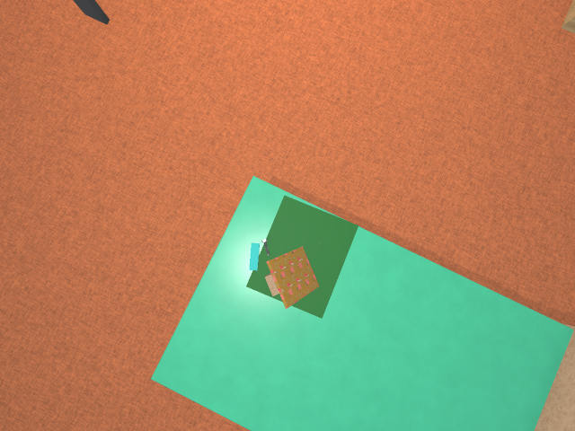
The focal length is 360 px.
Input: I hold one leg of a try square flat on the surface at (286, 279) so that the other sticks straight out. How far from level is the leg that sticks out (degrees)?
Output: 32
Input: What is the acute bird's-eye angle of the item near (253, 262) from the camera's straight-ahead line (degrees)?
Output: 5
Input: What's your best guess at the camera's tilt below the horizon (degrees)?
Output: 84
